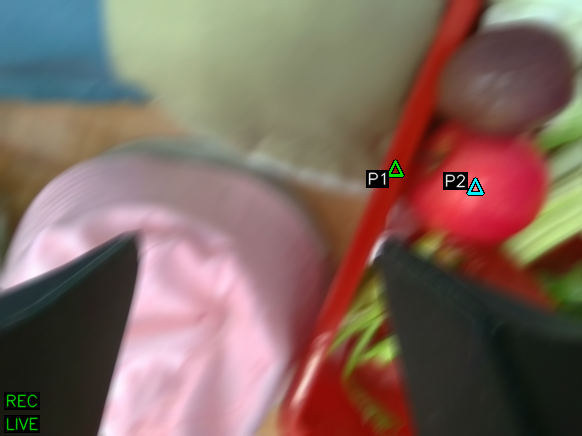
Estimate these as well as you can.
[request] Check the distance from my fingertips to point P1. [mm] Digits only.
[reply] 135
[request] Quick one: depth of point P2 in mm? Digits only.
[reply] 239
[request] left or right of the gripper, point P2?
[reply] right
